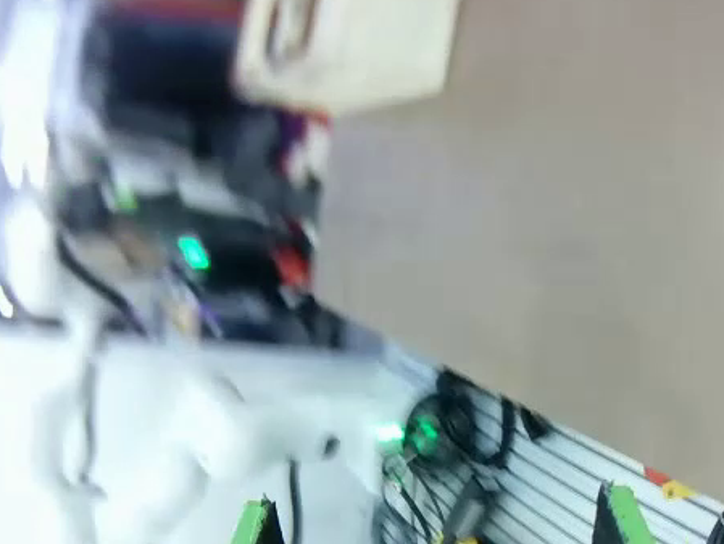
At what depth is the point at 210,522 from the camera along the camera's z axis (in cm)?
149.9

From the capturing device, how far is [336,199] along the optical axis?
1.078m

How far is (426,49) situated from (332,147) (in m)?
0.385

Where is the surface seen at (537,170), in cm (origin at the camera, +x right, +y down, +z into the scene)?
(18.8, -11.2, 60.8)

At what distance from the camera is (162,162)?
182.0 cm

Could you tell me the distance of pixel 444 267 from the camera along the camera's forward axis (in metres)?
0.748

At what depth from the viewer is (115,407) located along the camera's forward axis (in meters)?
1.461

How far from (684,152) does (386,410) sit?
697mm

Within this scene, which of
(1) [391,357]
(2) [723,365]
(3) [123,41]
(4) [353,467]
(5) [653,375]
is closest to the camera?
(2) [723,365]

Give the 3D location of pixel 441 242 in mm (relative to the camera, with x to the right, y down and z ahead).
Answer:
(102, -38, 759)

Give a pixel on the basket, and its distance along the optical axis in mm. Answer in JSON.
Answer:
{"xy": [355, 13], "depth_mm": 719}

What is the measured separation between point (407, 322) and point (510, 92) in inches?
13.47

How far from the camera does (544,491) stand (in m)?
0.718

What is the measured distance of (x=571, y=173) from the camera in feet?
1.841

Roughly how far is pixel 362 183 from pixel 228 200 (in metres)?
0.973

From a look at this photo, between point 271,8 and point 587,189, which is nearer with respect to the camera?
point 587,189

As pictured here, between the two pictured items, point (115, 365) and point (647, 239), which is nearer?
point (647, 239)

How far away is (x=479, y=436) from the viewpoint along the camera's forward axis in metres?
0.844
